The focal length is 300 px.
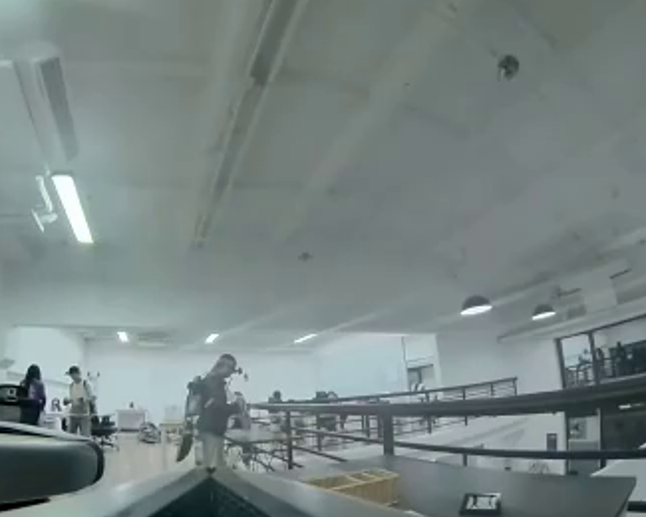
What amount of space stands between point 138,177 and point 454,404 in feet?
11.302

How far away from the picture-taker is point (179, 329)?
3923 mm

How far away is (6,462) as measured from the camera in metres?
0.069

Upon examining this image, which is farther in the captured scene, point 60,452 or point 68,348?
point 68,348

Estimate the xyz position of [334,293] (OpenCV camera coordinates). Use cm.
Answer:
(20.7, 56.8, 517.2)

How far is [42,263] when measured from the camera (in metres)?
3.166

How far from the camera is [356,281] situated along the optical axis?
5.424 metres

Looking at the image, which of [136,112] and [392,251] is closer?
[136,112]

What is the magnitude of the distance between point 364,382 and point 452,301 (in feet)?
7.768

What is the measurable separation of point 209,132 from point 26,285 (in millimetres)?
3472

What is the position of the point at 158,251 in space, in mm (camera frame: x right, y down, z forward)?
(-2443, -192, 4149)

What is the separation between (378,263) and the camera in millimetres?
5717

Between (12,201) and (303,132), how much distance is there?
3.225m

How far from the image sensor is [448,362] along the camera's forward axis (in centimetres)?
633.5

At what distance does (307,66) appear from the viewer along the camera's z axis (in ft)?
8.173

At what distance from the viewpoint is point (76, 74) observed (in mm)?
1766

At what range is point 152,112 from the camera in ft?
7.722

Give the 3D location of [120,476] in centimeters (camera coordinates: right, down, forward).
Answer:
(-257.8, 293.0, 273.1)

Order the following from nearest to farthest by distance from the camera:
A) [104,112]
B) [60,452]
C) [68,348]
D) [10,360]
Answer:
[60,452], [104,112], [10,360], [68,348]

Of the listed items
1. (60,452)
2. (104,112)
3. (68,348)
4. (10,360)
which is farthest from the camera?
(68,348)

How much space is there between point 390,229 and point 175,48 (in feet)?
12.634

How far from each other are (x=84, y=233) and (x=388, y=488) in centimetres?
341.5

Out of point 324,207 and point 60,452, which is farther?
point 324,207
